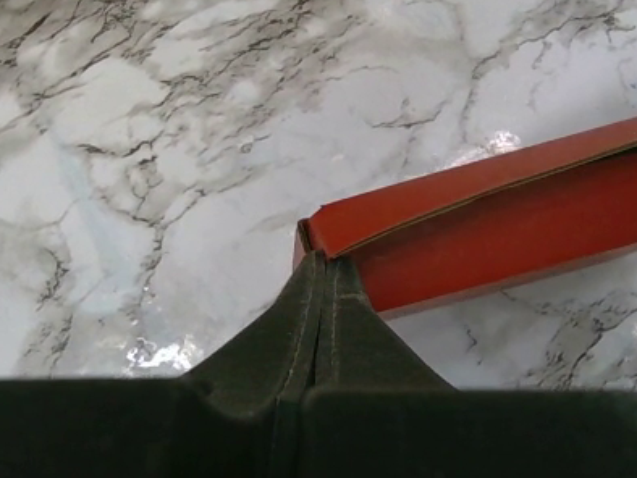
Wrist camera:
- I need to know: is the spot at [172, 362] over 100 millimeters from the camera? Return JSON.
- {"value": true}
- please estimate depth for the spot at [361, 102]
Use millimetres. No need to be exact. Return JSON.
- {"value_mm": 251}
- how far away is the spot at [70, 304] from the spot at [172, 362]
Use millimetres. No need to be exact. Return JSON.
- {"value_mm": 41}
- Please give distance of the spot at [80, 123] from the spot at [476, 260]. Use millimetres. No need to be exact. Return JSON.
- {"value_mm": 165}
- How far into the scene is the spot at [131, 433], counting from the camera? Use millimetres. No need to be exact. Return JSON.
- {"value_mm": 34}
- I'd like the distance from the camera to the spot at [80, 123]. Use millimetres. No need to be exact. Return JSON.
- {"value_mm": 243}
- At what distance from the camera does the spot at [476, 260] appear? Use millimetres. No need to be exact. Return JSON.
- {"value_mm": 154}
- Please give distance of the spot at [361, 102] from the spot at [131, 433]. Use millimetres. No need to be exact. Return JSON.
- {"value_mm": 229}
